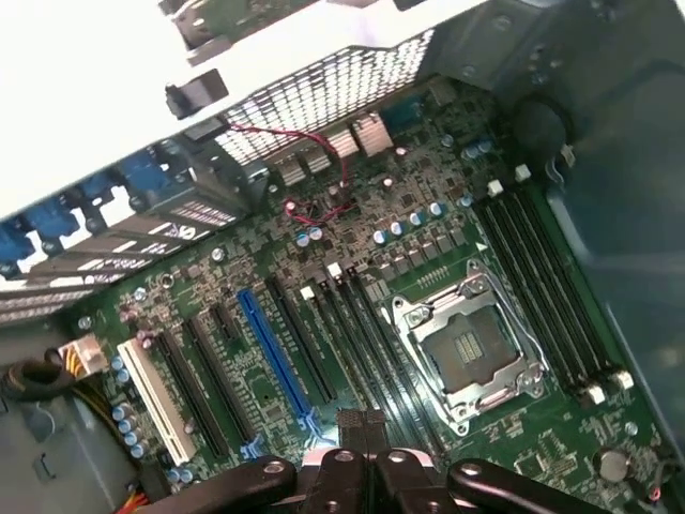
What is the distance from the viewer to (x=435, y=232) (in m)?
0.283

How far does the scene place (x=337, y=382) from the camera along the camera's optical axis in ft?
0.928

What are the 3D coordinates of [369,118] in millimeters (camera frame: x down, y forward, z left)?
(-87, 254, -17)

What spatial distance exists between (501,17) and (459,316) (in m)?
0.176

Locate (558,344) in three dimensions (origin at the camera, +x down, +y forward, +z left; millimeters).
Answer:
(55, 281, -145)

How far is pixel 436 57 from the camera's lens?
0.221 meters

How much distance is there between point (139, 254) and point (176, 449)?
128 millimetres

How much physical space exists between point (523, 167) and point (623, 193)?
0.063 meters

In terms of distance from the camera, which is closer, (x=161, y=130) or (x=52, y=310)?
(x=161, y=130)

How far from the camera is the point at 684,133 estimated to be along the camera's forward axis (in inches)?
6.56

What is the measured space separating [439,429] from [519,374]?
65 mm

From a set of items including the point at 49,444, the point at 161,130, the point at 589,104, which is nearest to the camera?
the point at 161,130

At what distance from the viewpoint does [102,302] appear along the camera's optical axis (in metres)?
0.284

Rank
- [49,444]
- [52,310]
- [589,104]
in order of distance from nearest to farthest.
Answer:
1. [589,104]
2. [49,444]
3. [52,310]

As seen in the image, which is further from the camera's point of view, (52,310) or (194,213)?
(52,310)

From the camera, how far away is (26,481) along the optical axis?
212 mm

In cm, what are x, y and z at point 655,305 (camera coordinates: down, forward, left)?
(2.4, 23.2, -17.5)

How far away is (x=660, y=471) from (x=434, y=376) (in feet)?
0.539

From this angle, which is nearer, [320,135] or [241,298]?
[320,135]

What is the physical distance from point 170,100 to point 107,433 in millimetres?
243

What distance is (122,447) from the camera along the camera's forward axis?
0.923 feet

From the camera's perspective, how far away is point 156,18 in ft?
0.955

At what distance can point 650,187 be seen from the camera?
198mm
